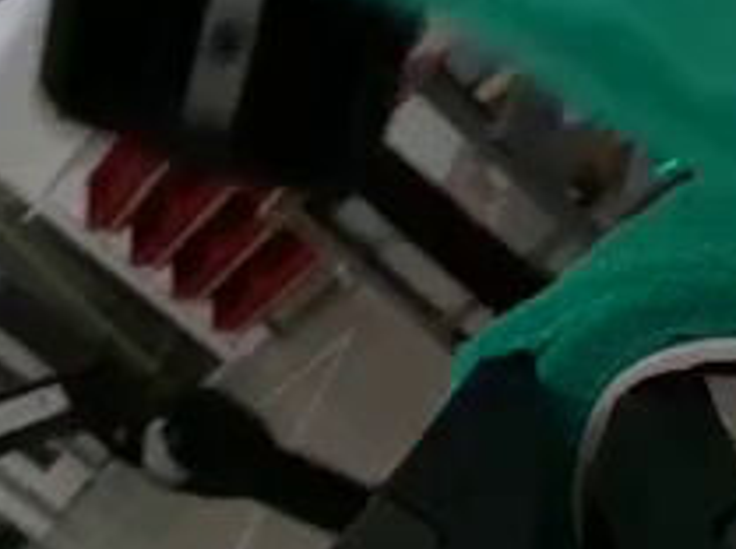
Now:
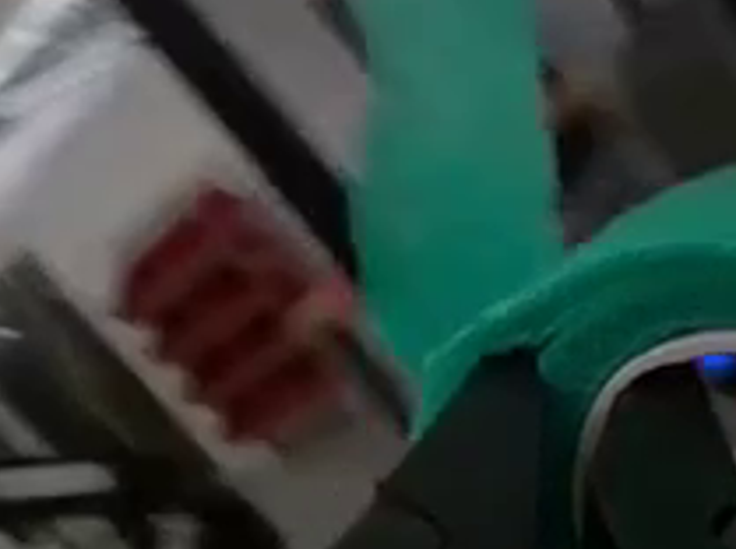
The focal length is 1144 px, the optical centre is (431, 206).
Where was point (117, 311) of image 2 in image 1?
[90, 222]
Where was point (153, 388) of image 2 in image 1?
[143, 292]
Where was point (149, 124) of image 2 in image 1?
hidden
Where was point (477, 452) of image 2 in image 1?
on the gripper
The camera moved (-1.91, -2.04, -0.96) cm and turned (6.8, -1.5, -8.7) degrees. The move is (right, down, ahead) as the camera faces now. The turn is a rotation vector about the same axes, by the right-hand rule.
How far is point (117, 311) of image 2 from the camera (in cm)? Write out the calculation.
Same point in image 1: (90, 222)
Lens distortion: small
Corrected for the turn = (90, 222) rotated by (-6.8, 1.5, 8.7) degrees = (112, 308)
Parallax in x = 112 - 117 = -5 px, too small to triangulate
Depth ~ 523.8 cm
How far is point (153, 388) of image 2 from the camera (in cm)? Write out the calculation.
Same point in image 1: (143, 292)
Lens distortion: small
Corrected for the turn = (143, 292) rotated by (-6.8, 1.5, 8.7) degrees = (151, 386)
Parallax in x = 151 - 153 = -2 px, too small to triangulate
Depth ~ 526.3 cm
